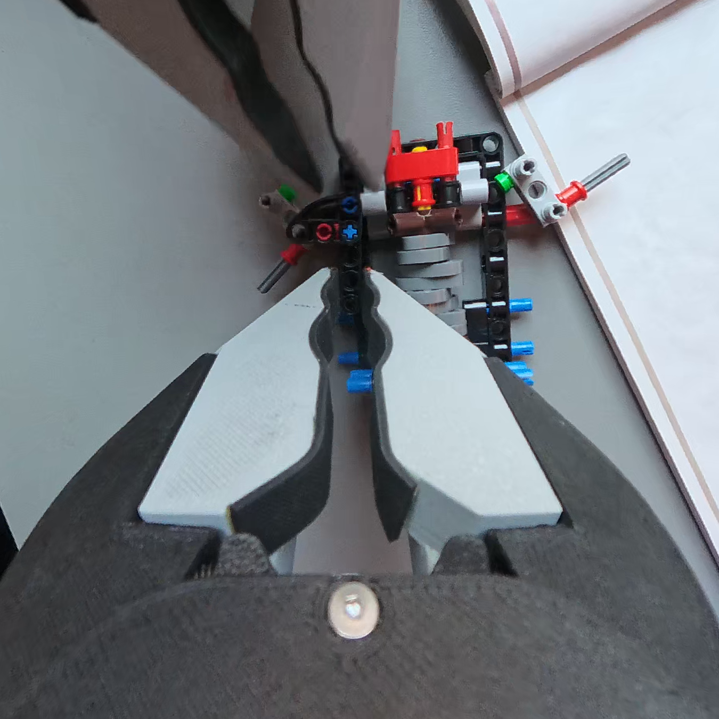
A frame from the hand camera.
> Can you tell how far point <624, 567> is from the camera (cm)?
6.2 centimetres
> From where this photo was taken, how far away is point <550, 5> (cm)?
12.1 centimetres
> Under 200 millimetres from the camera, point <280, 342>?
yes
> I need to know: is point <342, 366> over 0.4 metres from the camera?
no
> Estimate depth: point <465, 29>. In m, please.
0.138 metres
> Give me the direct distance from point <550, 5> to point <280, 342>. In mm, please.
131 millimetres
